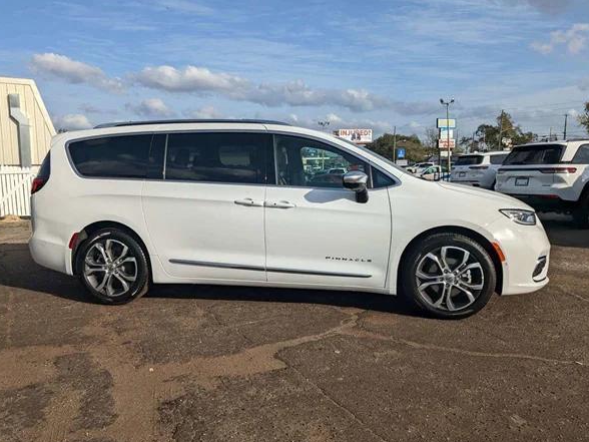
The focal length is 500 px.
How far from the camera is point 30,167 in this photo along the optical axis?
14.5 metres

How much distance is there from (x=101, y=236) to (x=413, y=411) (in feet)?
11.2

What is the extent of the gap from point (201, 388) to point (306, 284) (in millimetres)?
1656

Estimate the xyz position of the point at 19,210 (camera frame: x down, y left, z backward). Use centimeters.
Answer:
(-27, 755, -1363)

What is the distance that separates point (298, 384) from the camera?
3.31 meters

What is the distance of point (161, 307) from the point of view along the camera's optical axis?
4.92 metres

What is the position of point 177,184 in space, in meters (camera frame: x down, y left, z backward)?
(-0.35, 1.13, -4.82)

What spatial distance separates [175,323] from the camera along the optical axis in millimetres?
4468

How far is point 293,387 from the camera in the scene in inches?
129

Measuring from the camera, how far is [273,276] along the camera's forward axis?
4686 millimetres

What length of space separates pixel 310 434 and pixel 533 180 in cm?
878

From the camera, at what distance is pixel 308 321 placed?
4455 millimetres

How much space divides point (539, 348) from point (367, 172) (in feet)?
6.63

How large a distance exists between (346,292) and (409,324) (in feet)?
3.41

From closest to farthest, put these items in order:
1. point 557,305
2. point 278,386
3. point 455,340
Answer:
point 278,386 < point 455,340 < point 557,305

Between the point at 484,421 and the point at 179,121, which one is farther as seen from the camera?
the point at 179,121

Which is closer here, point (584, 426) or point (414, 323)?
point (584, 426)

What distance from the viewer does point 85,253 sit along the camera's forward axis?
4.95m

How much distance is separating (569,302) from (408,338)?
81.4 inches

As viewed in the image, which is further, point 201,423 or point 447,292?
point 447,292

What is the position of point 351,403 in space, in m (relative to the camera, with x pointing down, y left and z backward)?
(1.12, -0.35, -3.05)

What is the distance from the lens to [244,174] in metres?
4.74

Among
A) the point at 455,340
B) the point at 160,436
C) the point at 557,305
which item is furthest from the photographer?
the point at 557,305
